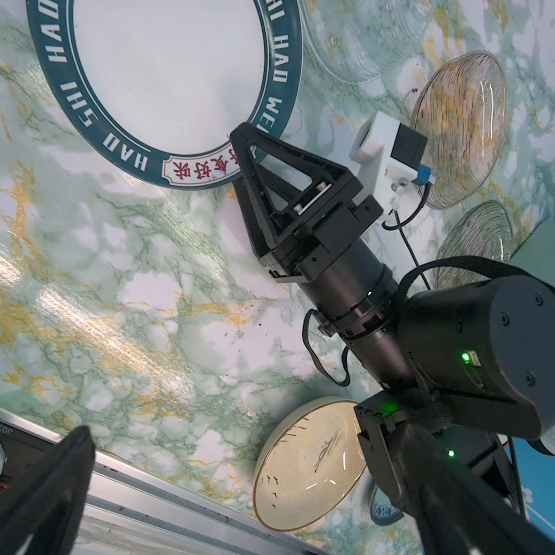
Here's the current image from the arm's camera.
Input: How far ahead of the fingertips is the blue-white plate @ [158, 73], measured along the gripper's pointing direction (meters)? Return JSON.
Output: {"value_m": 0.197}
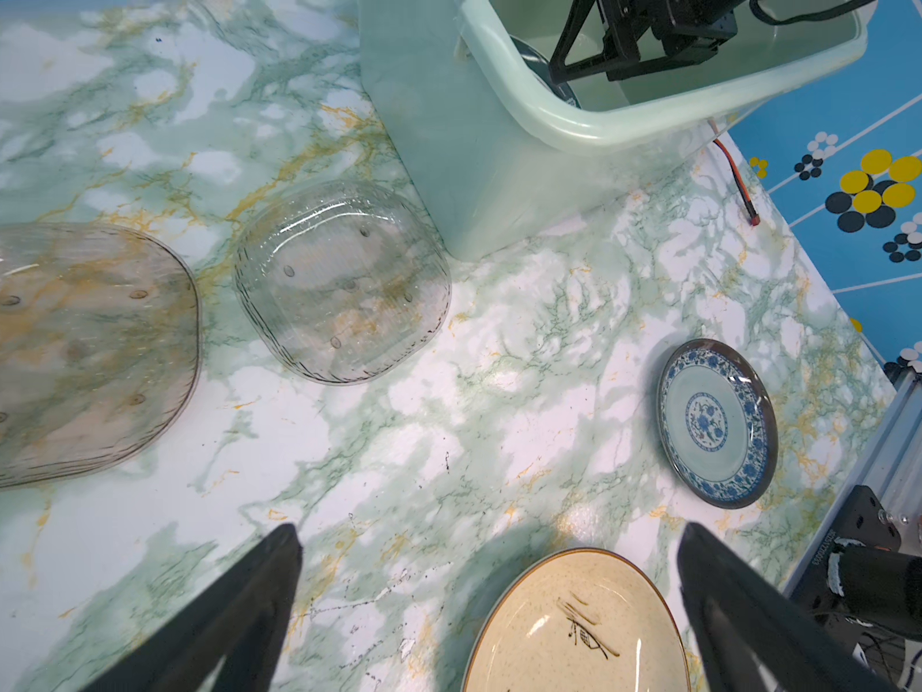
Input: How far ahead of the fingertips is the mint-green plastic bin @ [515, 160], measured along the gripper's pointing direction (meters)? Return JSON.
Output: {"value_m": 0.166}
